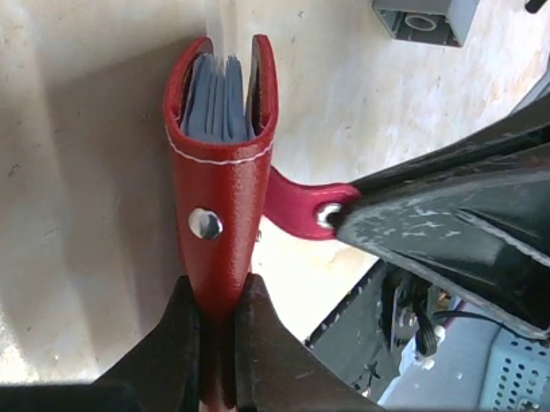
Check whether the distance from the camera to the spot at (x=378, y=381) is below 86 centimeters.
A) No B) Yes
B)

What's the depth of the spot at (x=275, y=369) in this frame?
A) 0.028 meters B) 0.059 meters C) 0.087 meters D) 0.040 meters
C)

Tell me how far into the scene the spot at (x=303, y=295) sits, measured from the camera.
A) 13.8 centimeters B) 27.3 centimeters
B)

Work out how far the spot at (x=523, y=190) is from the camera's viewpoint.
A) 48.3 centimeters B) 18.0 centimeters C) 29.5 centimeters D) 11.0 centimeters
B)

